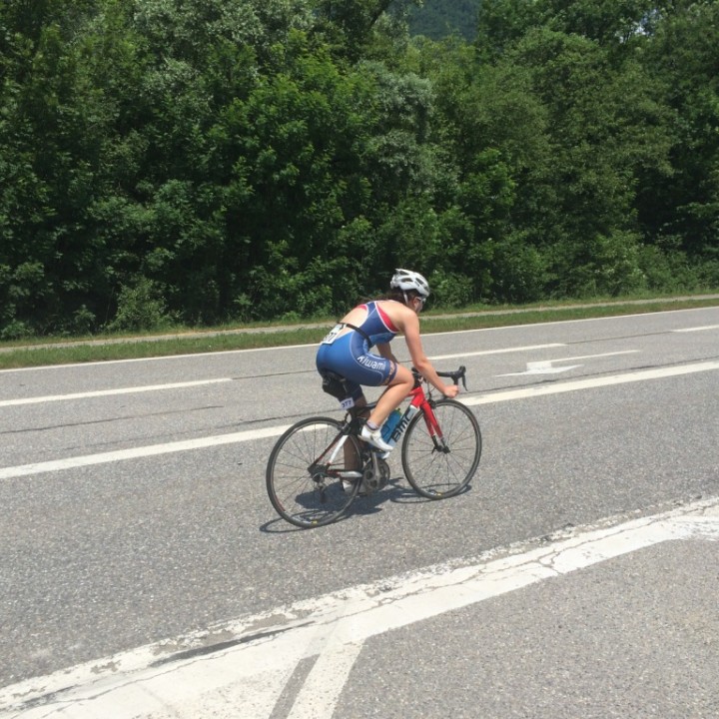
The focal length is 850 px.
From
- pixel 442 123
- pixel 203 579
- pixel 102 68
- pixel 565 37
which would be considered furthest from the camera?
pixel 565 37

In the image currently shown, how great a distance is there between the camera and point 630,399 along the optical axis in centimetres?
976

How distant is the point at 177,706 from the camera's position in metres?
3.40

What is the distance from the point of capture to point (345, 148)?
2247 centimetres

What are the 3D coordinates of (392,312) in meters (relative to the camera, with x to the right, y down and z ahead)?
(0.22, -0.31, 5.67)

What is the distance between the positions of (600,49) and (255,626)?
35.1m

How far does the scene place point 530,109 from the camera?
27281mm

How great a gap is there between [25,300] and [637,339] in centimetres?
1282

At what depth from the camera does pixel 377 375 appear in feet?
18.8

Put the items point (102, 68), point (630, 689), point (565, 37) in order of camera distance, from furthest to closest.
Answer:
point (565, 37)
point (102, 68)
point (630, 689)

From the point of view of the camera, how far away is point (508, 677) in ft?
11.8

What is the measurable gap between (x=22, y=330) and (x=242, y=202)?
600 cm

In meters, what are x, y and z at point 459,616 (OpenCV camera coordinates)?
(0.49, 1.26, 4.19)

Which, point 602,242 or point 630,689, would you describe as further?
point 602,242

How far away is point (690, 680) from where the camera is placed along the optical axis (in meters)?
3.57

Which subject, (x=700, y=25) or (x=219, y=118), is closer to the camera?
(x=219, y=118)

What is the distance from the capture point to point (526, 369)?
12.2 metres

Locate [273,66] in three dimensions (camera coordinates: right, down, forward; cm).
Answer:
(-227, -769, 2241)

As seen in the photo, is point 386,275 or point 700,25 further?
point 700,25

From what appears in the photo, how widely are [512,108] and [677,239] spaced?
11.3 meters

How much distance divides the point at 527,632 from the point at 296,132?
1850 cm

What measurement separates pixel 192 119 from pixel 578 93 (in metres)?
15.7

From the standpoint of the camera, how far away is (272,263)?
2155 centimetres
